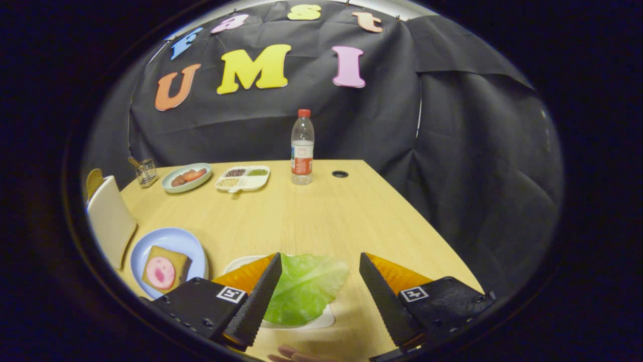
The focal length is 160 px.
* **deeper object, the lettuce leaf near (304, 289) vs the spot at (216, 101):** The spot at (216, 101)
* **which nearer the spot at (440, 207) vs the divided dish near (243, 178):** The divided dish near (243, 178)
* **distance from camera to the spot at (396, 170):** 89.3 centimeters
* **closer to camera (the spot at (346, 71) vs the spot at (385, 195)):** The spot at (385, 195)
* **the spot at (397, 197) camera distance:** 41.2 centimeters
